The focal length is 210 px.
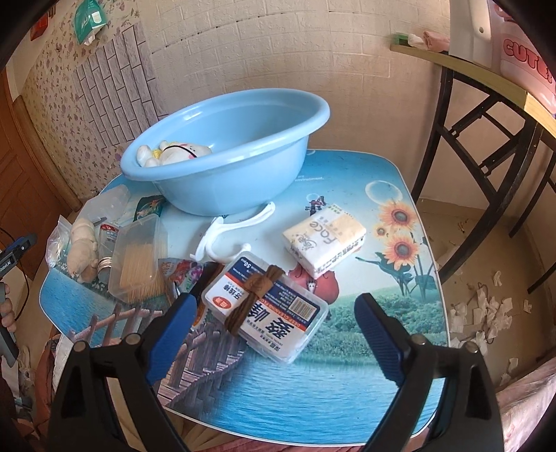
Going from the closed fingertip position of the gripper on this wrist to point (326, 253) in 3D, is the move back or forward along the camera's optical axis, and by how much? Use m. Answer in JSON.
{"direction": "forward", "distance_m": 0.035}

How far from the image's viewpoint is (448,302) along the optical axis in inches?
23.67

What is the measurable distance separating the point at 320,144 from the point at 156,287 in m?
0.771

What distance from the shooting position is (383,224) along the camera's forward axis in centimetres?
20.3

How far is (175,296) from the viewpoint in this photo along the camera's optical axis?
148 mm

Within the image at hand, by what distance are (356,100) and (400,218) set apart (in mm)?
604

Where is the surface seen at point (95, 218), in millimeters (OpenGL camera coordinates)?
(-295, 27, -256)

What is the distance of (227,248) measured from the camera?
0.208 m

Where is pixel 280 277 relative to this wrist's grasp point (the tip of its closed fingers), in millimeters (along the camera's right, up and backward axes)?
(3, 6, -18)

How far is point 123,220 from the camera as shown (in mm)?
267

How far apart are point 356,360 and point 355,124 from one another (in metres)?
0.765

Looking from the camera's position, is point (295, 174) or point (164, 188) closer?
point (164, 188)

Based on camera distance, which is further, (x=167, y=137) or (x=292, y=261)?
(x=167, y=137)

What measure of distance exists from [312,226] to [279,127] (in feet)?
0.629

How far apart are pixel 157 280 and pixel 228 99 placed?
0.297m

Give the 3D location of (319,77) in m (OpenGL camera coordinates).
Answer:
(0.146, 0.521, -0.558)

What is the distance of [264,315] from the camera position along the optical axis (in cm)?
13.1

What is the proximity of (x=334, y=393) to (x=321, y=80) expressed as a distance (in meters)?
0.778

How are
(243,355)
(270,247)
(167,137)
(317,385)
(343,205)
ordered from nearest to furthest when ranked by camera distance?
(317,385) → (243,355) → (270,247) → (343,205) → (167,137)

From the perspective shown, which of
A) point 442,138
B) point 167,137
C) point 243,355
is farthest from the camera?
point 442,138

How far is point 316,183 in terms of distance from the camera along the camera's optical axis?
10.15 inches

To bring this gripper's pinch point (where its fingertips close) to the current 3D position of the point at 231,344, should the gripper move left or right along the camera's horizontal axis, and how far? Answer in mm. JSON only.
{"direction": "left", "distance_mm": 34}

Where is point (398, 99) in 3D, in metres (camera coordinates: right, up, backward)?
(0.423, 0.466, -0.539)

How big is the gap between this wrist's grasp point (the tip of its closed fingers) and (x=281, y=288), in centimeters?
1.4

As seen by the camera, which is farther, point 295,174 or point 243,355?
point 295,174

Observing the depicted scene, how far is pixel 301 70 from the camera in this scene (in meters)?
0.549

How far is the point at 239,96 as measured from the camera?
295 millimetres
